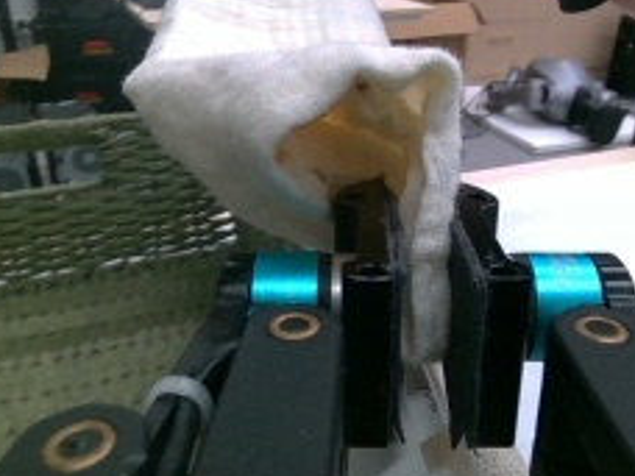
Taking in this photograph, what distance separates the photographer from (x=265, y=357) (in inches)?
2.60

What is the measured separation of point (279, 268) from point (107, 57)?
2872mm

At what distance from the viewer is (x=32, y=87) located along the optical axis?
2451 millimetres

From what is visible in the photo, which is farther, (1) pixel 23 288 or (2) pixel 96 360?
(1) pixel 23 288

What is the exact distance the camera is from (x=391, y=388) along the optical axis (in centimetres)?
8.1

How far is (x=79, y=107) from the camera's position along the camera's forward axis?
1.839 m

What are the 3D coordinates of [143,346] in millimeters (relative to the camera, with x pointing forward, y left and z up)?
(385, 107, -67)

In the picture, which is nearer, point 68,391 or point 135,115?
point 68,391

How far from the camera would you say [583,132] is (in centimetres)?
250.4

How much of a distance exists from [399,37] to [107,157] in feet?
7.194

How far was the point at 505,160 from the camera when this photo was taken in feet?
7.773

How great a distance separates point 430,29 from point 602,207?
207.6cm

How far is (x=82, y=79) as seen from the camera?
274.5 centimetres

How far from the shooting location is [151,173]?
1.427 feet

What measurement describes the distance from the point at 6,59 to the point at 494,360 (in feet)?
9.409

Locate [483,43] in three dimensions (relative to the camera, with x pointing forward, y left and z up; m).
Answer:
(2.993, -0.848, 0.997)

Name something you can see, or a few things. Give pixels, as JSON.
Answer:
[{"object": "towel", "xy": [282, 48]}]

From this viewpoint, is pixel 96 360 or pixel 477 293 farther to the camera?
pixel 96 360
